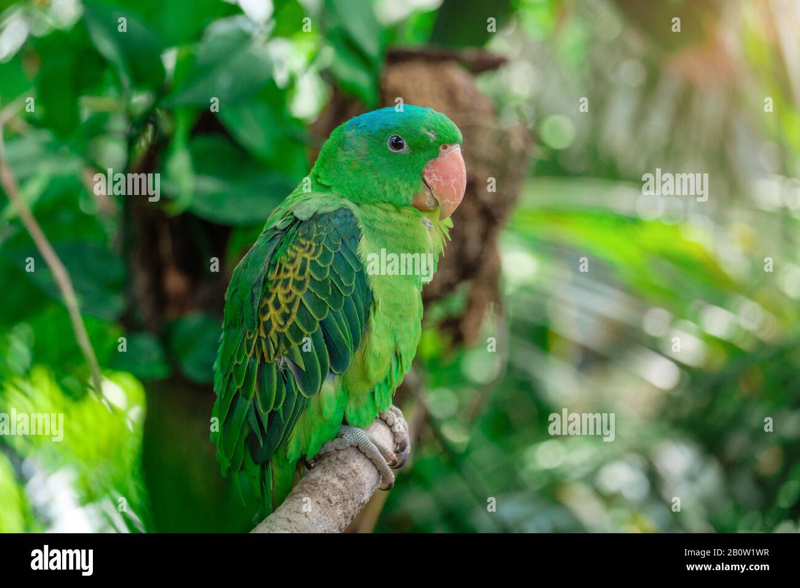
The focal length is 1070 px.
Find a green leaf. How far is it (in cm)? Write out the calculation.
Location: (229, 183)
Endpoints: (167, 173), (277, 202)
Size in pixels = sqrt((277 - 167)^2 + (202 - 173)^2) = 114 px
Real size ≈ 8.5 cm
Depth = focal length * real size / size in pixels = 1070 * 8.5 / 114 = 79.8 cm
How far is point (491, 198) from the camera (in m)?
0.837
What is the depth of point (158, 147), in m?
0.830
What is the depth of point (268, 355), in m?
0.562
